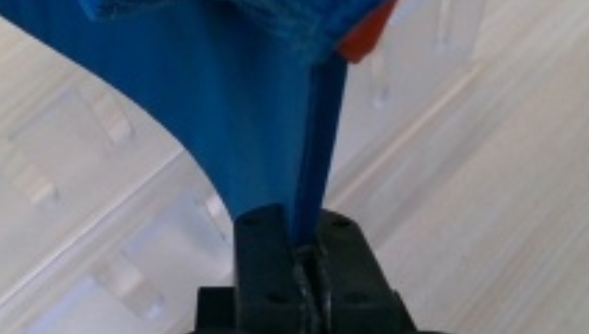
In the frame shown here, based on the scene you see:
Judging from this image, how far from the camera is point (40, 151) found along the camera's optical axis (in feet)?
0.68

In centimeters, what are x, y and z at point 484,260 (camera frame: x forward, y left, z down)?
(23.1, -7.1, 3.5)

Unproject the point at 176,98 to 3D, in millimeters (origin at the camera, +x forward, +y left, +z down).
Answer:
(159, 31, -18)

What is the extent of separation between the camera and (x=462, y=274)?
22.8 centimetres

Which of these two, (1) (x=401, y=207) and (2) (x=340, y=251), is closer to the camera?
(2) (x=340, y=251)

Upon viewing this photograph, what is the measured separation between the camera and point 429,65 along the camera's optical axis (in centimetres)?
25.9

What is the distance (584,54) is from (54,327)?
0.822 feet

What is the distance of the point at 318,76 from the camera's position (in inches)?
3.22

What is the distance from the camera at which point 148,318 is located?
197 mm

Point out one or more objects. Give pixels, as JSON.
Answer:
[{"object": "cap", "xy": [209, 76]}]

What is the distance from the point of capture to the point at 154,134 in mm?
249

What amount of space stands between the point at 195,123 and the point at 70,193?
9.9 cm

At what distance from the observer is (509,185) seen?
0.25m

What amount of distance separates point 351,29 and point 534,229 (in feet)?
0.63

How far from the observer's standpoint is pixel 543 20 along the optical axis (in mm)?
299

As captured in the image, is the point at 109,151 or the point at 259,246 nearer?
the point at 259,246

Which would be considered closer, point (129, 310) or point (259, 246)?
point (259, 246)
